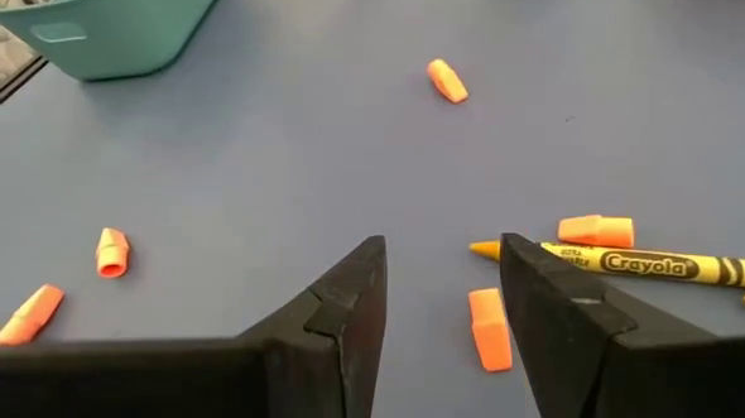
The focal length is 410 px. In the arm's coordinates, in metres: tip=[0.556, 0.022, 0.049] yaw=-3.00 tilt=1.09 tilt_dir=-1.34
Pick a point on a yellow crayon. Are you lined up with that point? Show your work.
Yellow crayon: at (644, 265)
Where the gripper would land if lowered straight down: (455, 324)
Offset right in the picture ≈ 0.063 m
Offset up in the picture ≈ 0.012 m
Picture right, in the arm's axes = (cos(yaw), sin(yaw)) = (cos(-3.00), sin(-3.00)) = (-0.990, -0.141)
Picture up, in the arm's axes = (-sin(yaw), cos(yaw)) = (0.141, -0.990)
Move = offset right × picture right + offset up × picture up = 0.063 × (-0.990, -0.141) + 0.012 × (0.141, -0.990) = (-0.061, -0.021) m
New position = tip + move = (0.556, 0.022) + (-0.061, -0.021) = (0.495, 0.001) m
Distance to move = √((-0.061)² + (-0.021)²) = 0.065 m
Lined up (within 0.02 m)? 0.065 ≥ 0.02, so no
